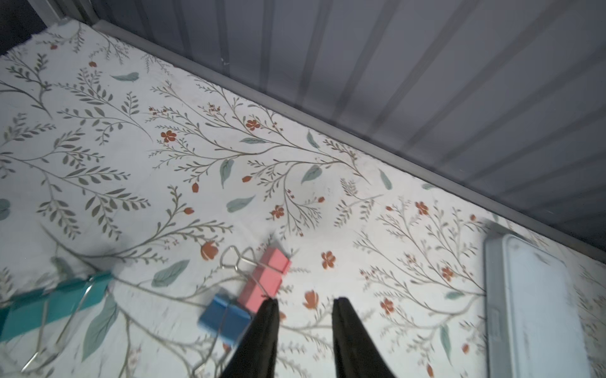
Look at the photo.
Operator question: how far should I jog the arm left/right and up/down to center on the blue clip seen at [224, 317] in cm? Use a full sentence.
Answer:
The sideways and vertical offset from the gripper's axis to the blue clip seen at [224, 317] is 6.4 cm left and 7.7 cm down.
Lateral shift needed to align the end effector with the pink clip seen at [274, 264] in cm? Use a full sentence.
Answer:
Laterally, the pink clip seen at [274, 264] lies away from the gripper tips by 2.6 cm left.
Depth estimate for the blue clip seen at [224, 317], please. Answer in cm. Use a full sentence.
Answer:
The estimated depth of the blue clip seen at [224, 317] from the camera is 17.3 cm.
What is the projected distance from the fingertips to the pink clip seen at [274, 264] along the approach direction in cm? Use a full sentence.
Answer:
The approach depth from the fingertips to the pink clip seen at [274, 264] is about 8.2 cm.
